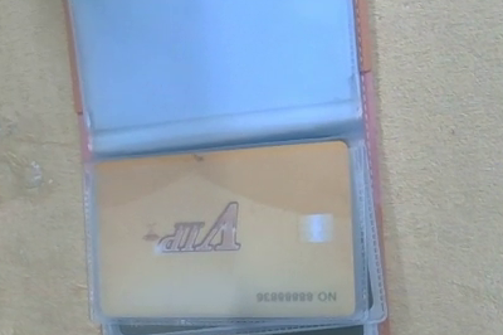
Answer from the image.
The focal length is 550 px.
the VIP card width across (inches): 2.1
the VIP card distance from viewpoint (inches): 7.0
